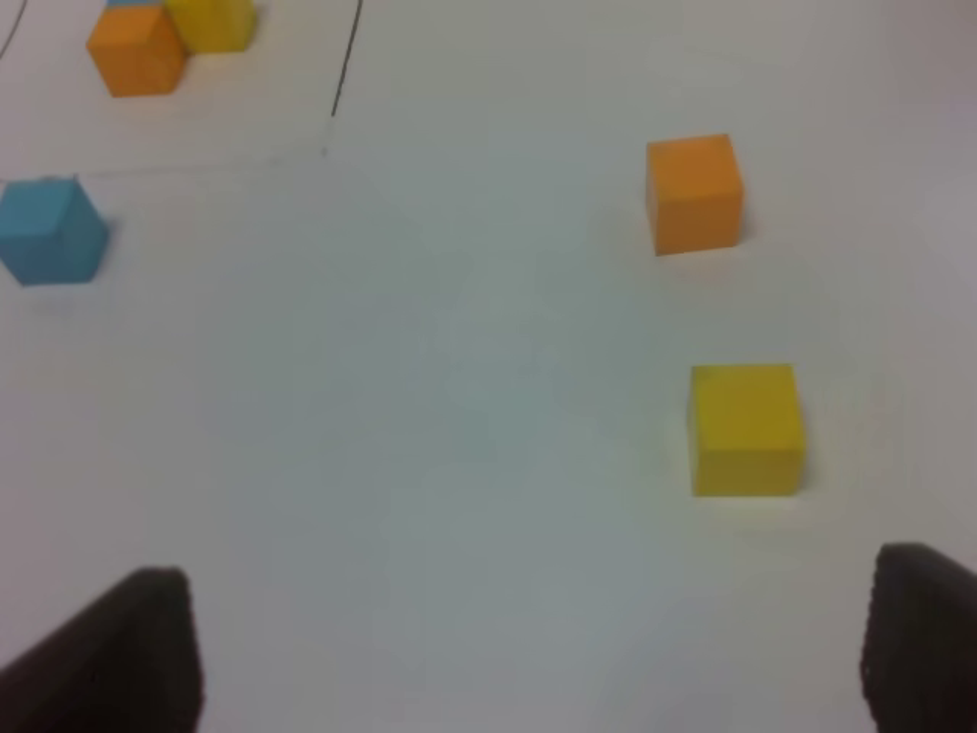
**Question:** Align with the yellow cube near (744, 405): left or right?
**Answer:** right

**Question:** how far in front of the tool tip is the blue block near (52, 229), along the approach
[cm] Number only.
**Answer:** 32.8

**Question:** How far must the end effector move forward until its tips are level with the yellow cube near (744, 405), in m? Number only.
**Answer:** 0.213

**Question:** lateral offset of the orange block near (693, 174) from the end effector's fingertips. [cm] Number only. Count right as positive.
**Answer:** +10.0

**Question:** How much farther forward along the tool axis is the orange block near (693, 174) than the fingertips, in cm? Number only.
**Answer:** 32.4

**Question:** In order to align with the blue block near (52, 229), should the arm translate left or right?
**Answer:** left

